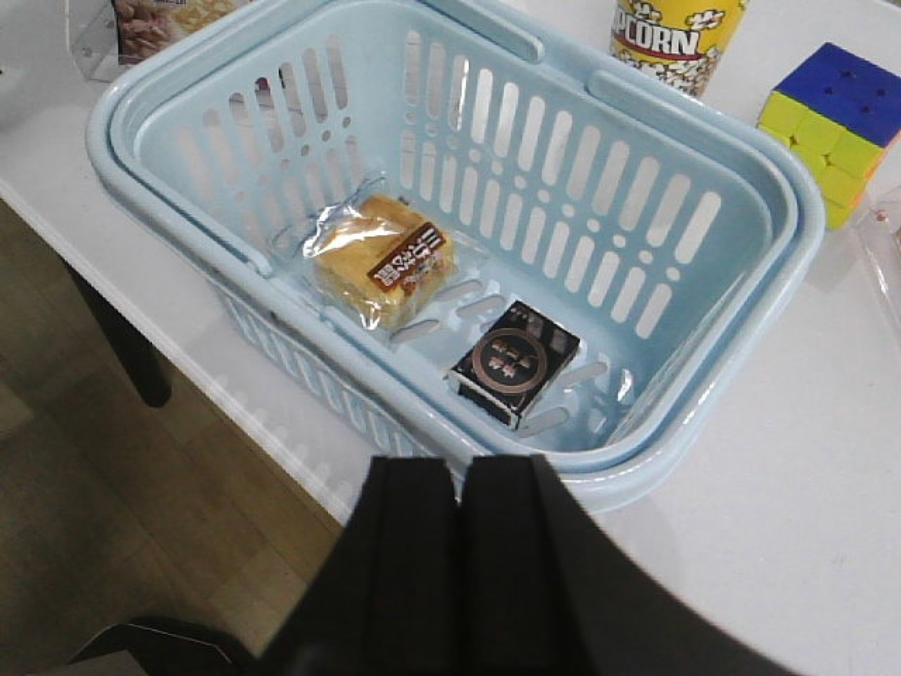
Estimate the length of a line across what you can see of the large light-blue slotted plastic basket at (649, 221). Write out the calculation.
Actual size ~ 31.5 cm
Opposite edges: (129, 72), (731, 373)
Size in the image = sqrt((731 - 129)**2 + (373 - 72)**2) = 673 px
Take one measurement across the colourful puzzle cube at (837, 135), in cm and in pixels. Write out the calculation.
Actual size ~ 8.9 cm
Opposite edges: (770, 95), (880, 161)
Size in the image = sqrt((880 - 770)**2 + (161 - 95)**2) = 128 px
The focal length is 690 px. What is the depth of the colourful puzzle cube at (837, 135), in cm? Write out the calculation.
Depth = focal length * actual size / size in the image = 690 * 8.9 / 128 = 48.0 cm
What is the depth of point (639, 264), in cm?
42.7
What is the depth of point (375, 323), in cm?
46.8
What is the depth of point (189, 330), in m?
0.490
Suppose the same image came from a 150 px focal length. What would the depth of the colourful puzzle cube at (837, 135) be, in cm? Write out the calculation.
Depth = focal length * actual size / size in the image = 150 * 8.9 / 128 = 10.4 cm
